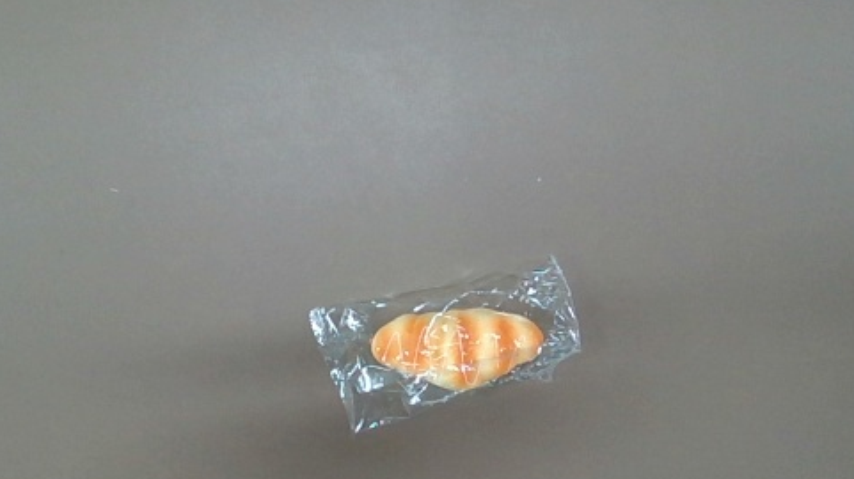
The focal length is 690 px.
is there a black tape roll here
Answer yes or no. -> no
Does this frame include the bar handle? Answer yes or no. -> no
the wrapped bread roll, width
[centimetres] No need to be exact. Spell it out. -> six centimetres
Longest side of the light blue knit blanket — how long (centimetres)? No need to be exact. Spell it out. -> light blue knit blanket not visible
